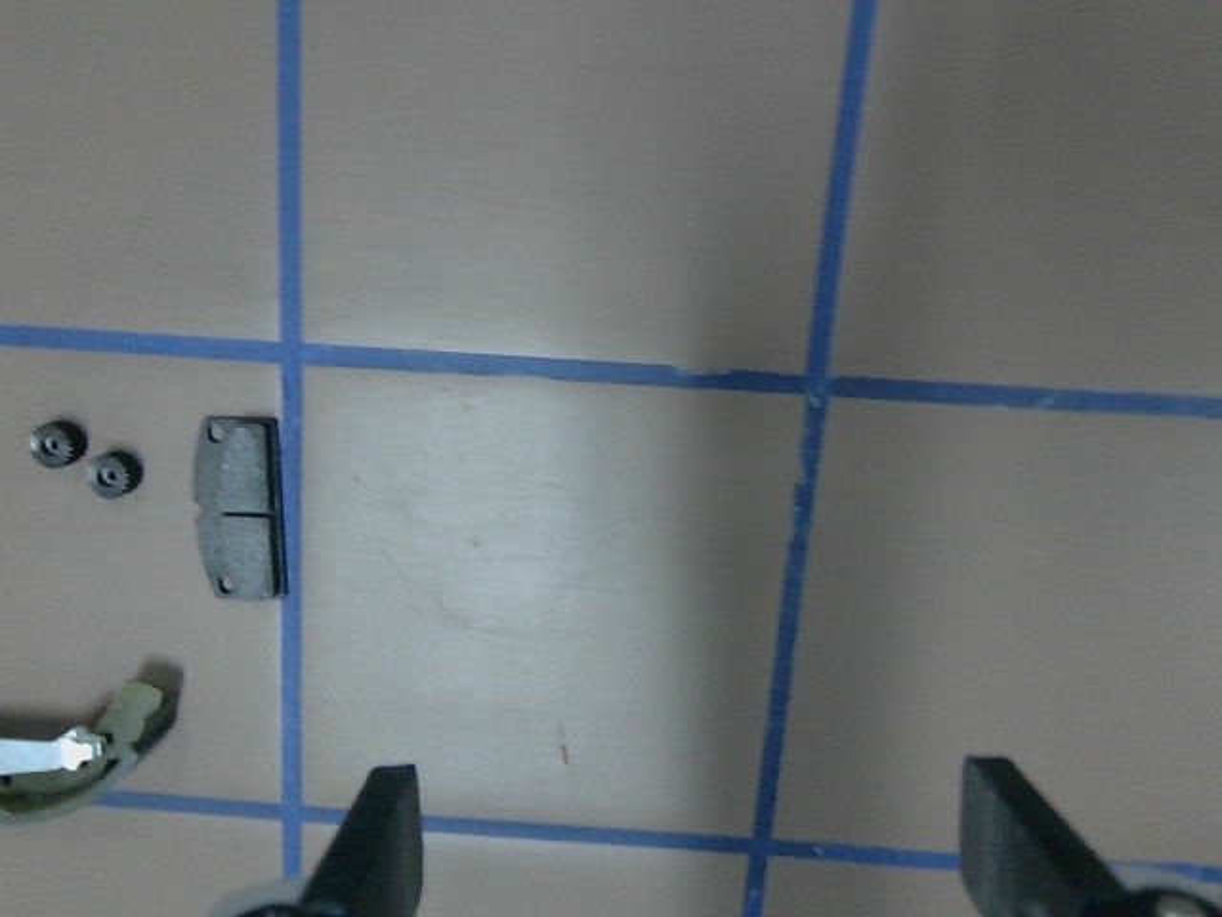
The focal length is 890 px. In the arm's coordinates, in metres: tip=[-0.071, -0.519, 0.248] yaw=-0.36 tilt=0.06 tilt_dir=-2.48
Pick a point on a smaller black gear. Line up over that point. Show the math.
Smaller black gear: at (58, 444)
Spot straight below the gripper: (662, 496)
Error right in the picture ~ -0.278 m
Error up in the picture ~ 0.032 m
Picture right, in the arm's axes = (cos(yaw), sin(yaw)) = (cos(-0.36), sin(-0.36)) = (0.936, -0.352)
Picture up, in the arm's axes = (-sin(yaw), cos(yaw)) = (0.352, 0.936)
Move = error right * picture right + error up * picture up = -0.278 * (0.936, -0.352) + 0.032 * (0.352, 0.936) = (-0.249, 0.128) m
New position = tip + move = (-0.071, -0.519) + (-0.249, 0.128) = (-0.320, -0.391) m
Distance to move = sqrt((-0.249)**2 + 0.128**2) = 0.280 m
Lined up to begin with (within 0.02 m)? 0.280 >= 0.02, so no
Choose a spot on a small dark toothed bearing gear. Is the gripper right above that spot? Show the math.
Small dark toothed bearing gear: at (117, 472)
Spot straight below the gripper: (662, 496)
Error right in the picture ~ -0.252 m
Error up in the picture ~ 0.019 m
Picture right, in the arm's axes = (cos(yaw), sin(yaw)) = (cos(-0.36), sin(-0.36)) = (0.936, -0.352)
Picture up, in the arm's axes = (-sin(yaw), cos(yaw)) = (0.352, 0.936)
Move = error right * picture right + error up * picture up = -0.252 * (0.936, -0.352) + 0.019 * (0.352, 0.936) = (-0.229, 0.106) m
New position = tip + move = (-0.071, -0.519) + (-0.229, 0.106) = (-0.300, -0.413) m
Distance to move = sqrt((-0.229)**2 + 0.106**2) = 0.252 m
Lined up (within 0.02 m)? 0.252 >= 0.02, so no
